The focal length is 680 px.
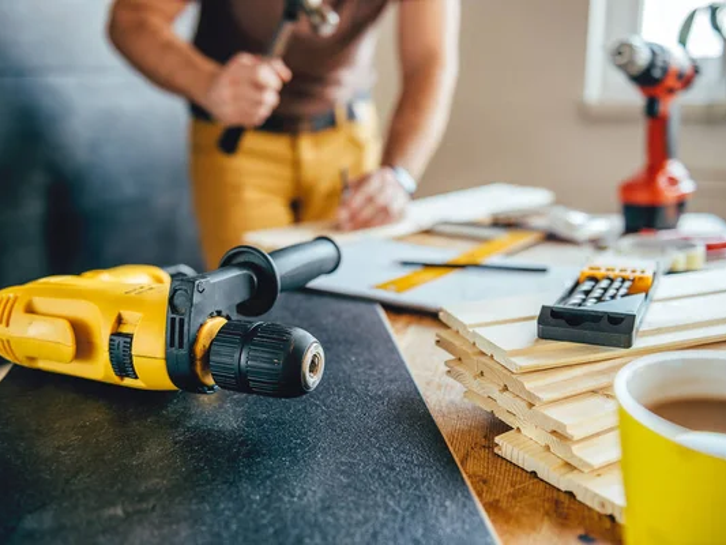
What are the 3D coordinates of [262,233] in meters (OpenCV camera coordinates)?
(-0.15, -0.06, 1.01)

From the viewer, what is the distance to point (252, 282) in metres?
0.53

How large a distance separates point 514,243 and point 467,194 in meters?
0.37

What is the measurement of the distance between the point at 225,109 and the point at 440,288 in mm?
496

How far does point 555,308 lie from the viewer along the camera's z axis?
480 millimetres

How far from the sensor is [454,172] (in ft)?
6.55

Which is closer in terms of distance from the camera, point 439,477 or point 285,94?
point 439,477

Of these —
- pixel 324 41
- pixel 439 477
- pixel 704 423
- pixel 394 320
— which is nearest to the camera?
pixel 704 423

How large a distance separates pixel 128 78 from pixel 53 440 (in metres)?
1.41

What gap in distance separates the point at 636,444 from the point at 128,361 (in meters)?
0.34

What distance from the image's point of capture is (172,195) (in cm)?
184

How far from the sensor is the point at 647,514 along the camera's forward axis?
11.7 inches

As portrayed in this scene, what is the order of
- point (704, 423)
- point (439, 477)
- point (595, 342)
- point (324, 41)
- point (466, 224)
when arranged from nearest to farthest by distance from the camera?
1. point (704, 423)
2. point (439, 477)
3. point (595, 342)
4. point (466, 224)
5. point (324, 41)

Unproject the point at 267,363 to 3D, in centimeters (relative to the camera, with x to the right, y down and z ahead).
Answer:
(-6, 6, 42)

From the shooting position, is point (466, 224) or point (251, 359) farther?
point (466, 224)

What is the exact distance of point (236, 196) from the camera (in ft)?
4.09

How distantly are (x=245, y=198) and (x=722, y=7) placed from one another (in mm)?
983

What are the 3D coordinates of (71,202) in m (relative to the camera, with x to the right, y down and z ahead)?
(-0.67, -0.16, 1.58)

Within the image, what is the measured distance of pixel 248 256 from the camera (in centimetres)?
54

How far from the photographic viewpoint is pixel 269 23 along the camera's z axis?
3.92ft

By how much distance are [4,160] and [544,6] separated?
1342 mm

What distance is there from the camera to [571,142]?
183 cm

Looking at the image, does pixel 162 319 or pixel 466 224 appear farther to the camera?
pixel 466 224
